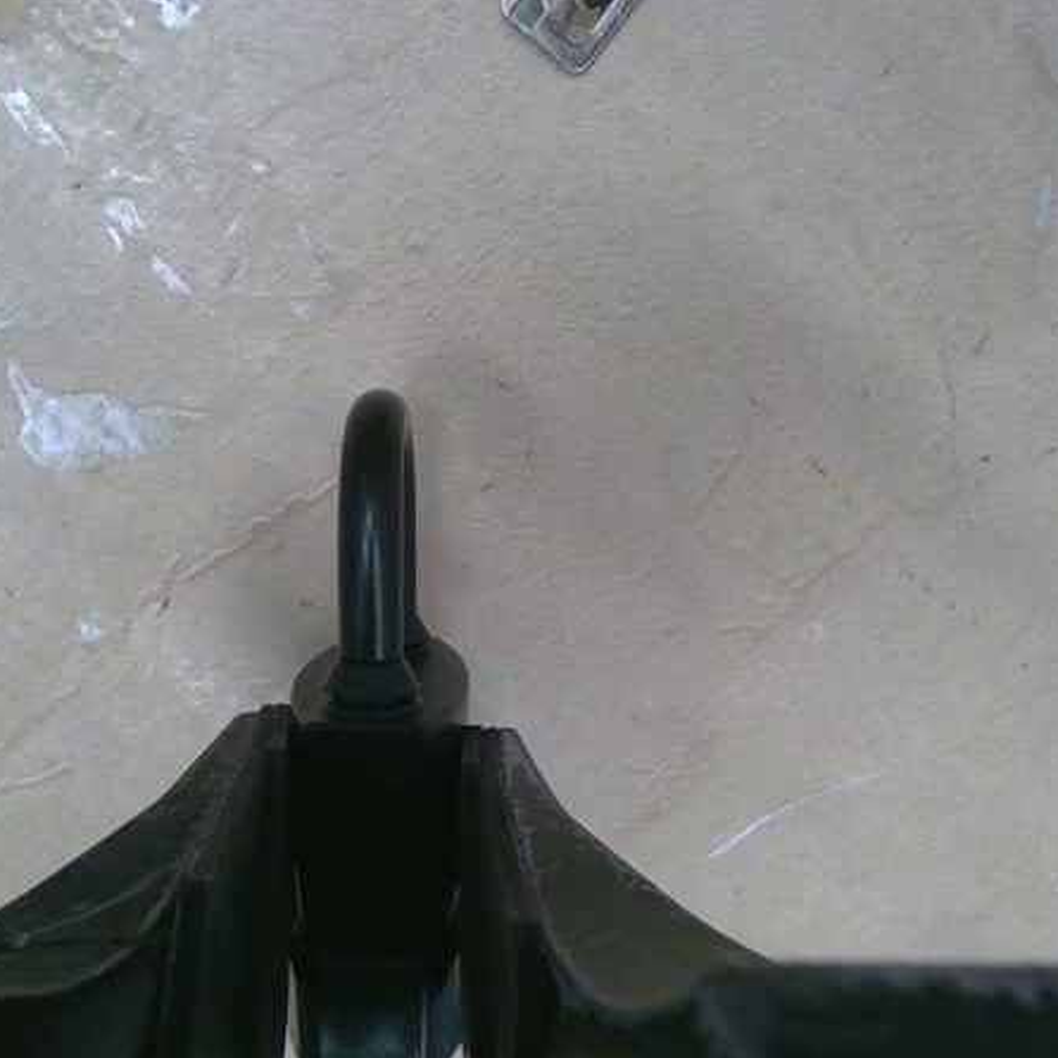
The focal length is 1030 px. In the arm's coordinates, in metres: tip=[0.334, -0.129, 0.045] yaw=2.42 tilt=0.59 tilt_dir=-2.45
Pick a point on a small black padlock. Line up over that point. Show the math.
Small black padlock: pixel (374, 590)
Where the gripper would land: (386, 742)
Error right in the picture ≈ -0.002 m
Error up in the picture ≈ 0.025 m
Picture right, in the arm's axes = (cos(yaw), sin(yaw)) = (cos(2.42), sin(2.42)) = (-0.751, 0.661)
Picture up, in the arm's axes = (-sin(yaw), cos(yaw)) = (-0.661, -0.751)
Move = error right × picture right + error up × picture up = -0.002 × (-0.751, 0.661) + 0.025 × (-0.661, -0.751) = (-0.015, -0.020) m
Target = tip + move = (0.334, -0.129) + (-0.015, -0.020) = (0.319, -0.149) m
Distance to move = √((-0.015)² + (-0.020)²) = 0.025 m
Lined up before moving (within 0.02 m)? 0.025 ≥ 0.02, so no
